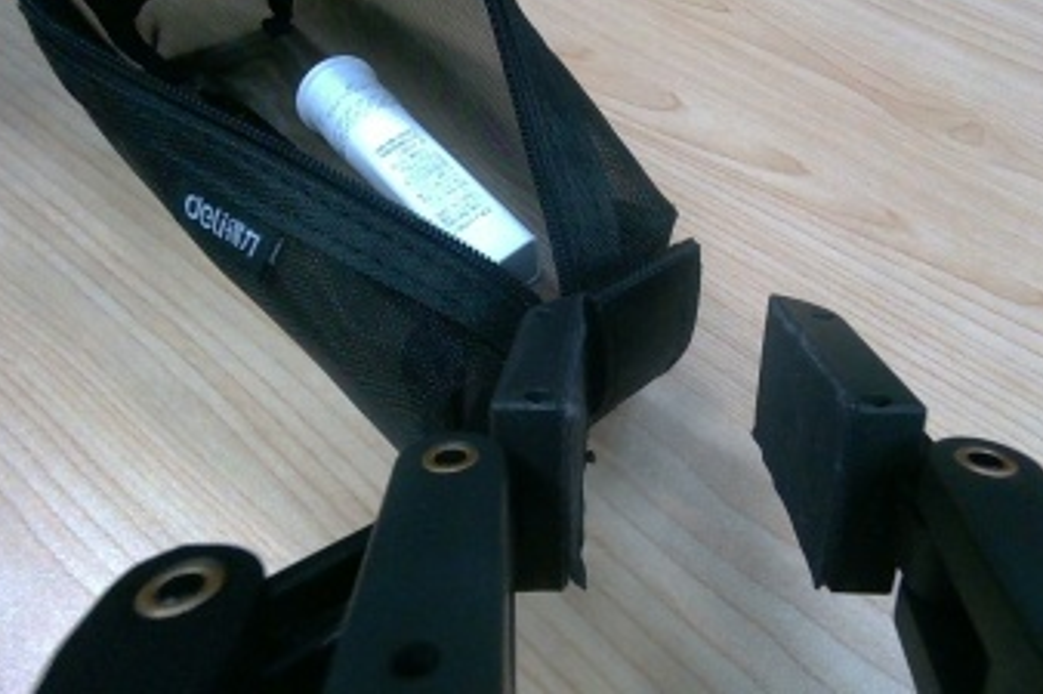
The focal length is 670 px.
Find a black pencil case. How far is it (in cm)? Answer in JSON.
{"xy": [180, 38], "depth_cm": 23.3}
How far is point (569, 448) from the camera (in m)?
0.074
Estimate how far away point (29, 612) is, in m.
0.137
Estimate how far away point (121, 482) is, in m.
0.152
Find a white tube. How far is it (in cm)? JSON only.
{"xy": [350, 109], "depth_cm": 19.1}
